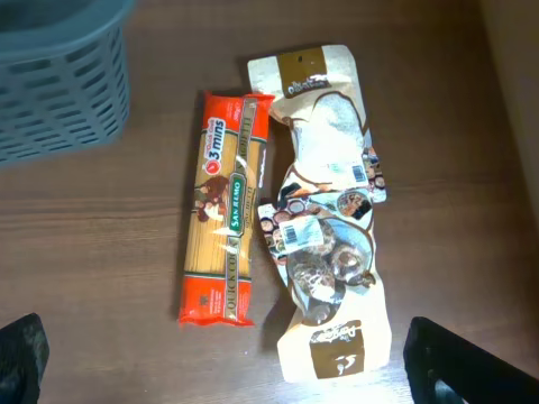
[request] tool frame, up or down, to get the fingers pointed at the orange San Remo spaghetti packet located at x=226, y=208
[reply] down
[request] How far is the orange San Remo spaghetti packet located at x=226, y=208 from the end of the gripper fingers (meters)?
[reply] 0.351
